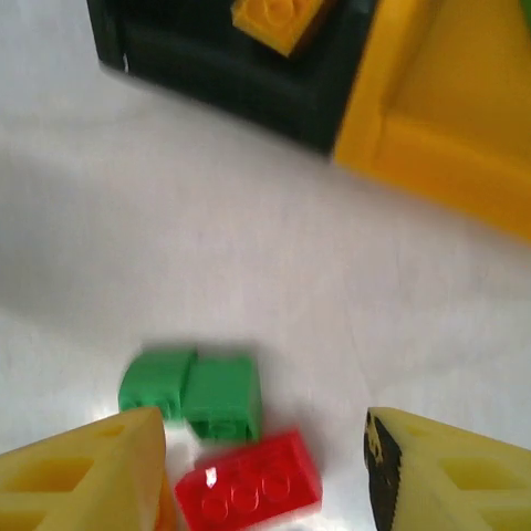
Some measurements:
i need the depth for the green brick at (221, 401)
In millimeters, please. Answer in a sentence.
The picture puts the green brick at (221, 401) at a depth of 201 mm.

In the tool frame, what's the up-or-down component of the offset to the red lego at (256, 483) from the tool axis in millimeters? Answer in a sentence.
According to the wrist camera, the red lego at (256, 483) sits relative to the claw's center line at 105 mm down.

The green lego at (155, 378): left or right of the hand? Answer in a sentence.
To bring the tool in line with the green lego at (155, 378), nudge it left.

how far do I still have to push forward to be even with the red lego at (256, 483)
In millimeters, please. Answer in a sentence.
The remaining forward travel before the fingers are even with the red lego at (256, 483) is 67 mm.

How much do the fingers need to go left or right to get in line with the red lego at (256, 483) in millimeters? Answer in a sentence.
The arm's lateral step to align the jaws with the red lego at (256, 483) is 2 mm left.

How much lateral travel brings the tool tip in line with the green brick at (221, 401) in millimeters? Answer in a sentence.
The lateral move that lines the hand up with the green brick at (221, 401) is 18 mm left.

